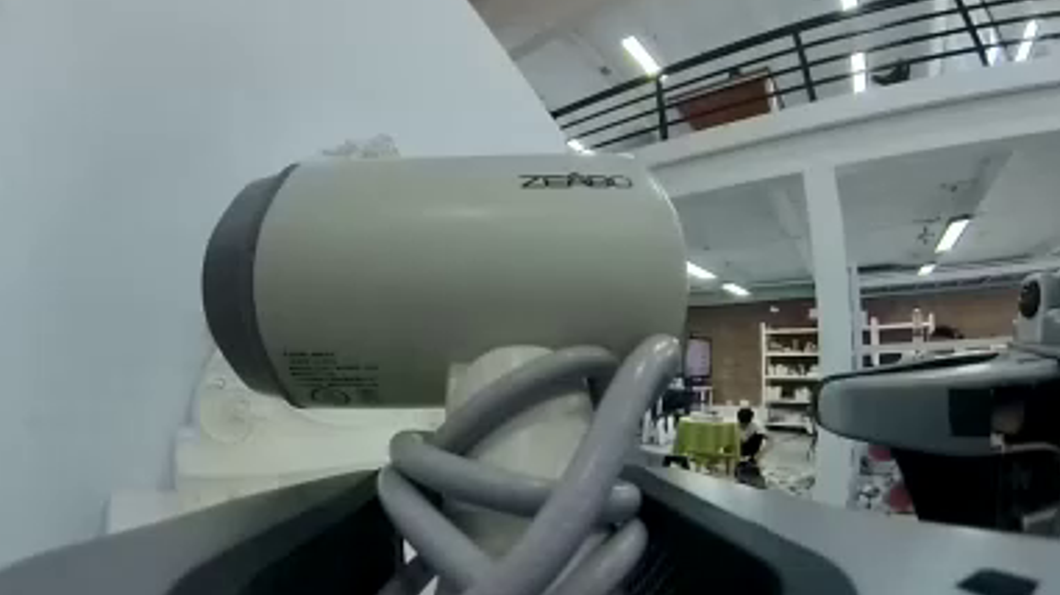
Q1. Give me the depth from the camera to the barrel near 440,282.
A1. 97 millimeters

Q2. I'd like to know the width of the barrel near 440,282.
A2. 57 millimeters

